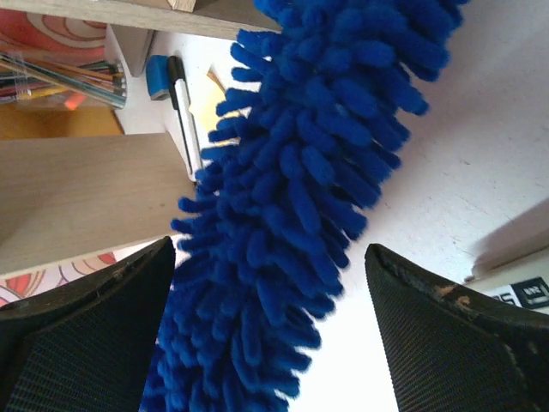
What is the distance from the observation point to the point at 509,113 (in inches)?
6.86

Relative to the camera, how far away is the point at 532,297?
0.148m

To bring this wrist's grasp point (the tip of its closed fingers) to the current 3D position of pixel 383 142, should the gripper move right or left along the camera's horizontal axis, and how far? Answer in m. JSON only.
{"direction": "right", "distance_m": 0.040}

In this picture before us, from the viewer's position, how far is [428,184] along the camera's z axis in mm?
213

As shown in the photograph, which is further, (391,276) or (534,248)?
(534,248)

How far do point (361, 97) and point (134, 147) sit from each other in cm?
37.7

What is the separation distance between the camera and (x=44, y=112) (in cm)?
62.8

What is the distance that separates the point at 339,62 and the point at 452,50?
11.4cm

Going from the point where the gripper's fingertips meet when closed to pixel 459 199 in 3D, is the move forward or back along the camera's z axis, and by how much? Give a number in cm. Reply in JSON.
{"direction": "forward", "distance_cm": 5.2}

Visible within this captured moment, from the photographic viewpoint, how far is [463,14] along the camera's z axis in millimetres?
180

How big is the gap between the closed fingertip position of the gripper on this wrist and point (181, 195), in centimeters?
29.4

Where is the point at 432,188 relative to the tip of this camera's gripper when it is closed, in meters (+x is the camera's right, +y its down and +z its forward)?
(0.101, -0.031, 0.062)

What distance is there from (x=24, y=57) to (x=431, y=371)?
59.8 cm

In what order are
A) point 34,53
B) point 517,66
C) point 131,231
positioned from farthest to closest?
point 34,53
point 131,231
point 517,66

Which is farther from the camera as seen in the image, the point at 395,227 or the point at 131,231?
the point at 131,231

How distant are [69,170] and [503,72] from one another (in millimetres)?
390

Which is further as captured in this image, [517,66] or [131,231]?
[131,231]

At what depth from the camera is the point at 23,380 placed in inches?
2.47

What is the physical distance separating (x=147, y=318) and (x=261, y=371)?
0.045m

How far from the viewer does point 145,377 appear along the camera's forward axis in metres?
0.116

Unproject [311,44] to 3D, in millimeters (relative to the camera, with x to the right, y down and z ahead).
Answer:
(13, -58, 119)

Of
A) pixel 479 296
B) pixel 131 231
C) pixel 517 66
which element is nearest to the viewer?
pixel 479 296

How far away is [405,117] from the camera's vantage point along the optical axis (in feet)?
0.706

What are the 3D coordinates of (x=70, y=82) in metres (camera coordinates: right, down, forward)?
(-0.306, -0.191, 0.507)

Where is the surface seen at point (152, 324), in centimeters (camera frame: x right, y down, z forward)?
(-4.3, 4.1, 12.1)

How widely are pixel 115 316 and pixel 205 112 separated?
318 millimetres

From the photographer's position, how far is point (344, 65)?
11.3cm
